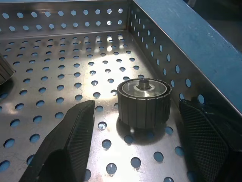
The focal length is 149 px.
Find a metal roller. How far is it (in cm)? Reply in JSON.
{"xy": [144, 102], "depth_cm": 9.0}
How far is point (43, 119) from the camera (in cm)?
11.1
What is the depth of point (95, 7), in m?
0.19
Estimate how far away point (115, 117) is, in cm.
11.3
